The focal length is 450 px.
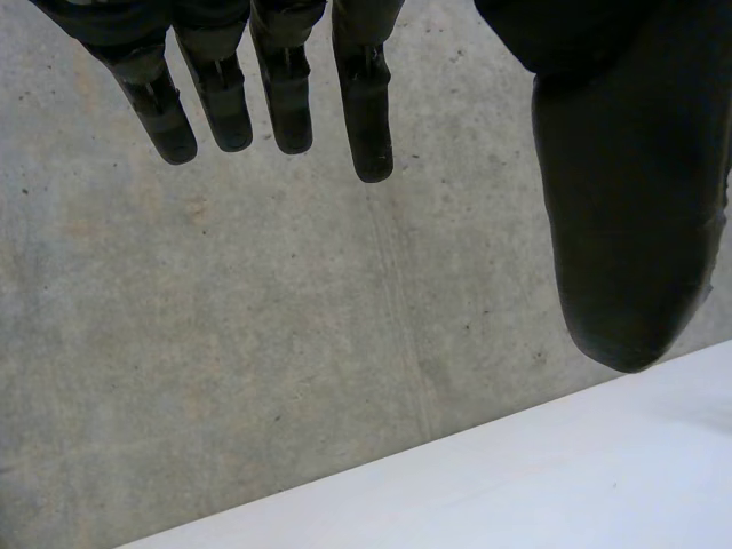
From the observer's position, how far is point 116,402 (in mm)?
581

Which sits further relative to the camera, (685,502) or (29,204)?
(29,204)

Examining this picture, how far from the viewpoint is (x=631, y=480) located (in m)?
0.461

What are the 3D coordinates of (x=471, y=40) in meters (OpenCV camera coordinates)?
(0.166, -0.377, 0.706)

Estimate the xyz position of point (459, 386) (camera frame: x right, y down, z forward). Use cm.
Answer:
(14.2, 16.7, 69.4)

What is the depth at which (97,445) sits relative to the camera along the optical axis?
57.6 cm

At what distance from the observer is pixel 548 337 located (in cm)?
73.2

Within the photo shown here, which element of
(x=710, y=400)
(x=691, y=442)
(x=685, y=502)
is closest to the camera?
(x=685, y=502)

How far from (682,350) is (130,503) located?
913 millimetres

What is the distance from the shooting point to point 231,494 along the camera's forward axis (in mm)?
612

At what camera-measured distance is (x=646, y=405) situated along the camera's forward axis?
62.9 centimetres

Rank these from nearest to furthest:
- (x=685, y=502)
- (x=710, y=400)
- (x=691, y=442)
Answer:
(x=685, y=502)
(x=691, y=442)
(x=710, y=400)

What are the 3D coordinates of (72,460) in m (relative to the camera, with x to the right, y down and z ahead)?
(-0.377, 0.233, 0.569)

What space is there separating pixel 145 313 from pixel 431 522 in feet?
1.426

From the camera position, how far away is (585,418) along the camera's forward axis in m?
0.635

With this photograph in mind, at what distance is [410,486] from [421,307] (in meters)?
0.251

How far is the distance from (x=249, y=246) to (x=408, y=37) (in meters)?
0.400

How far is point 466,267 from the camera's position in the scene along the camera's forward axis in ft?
2.293

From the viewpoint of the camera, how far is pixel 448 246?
27.27 inches

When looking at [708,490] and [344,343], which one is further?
[344,343]

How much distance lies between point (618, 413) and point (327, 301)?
0.438 meters

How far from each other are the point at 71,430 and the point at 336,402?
1.130 ft
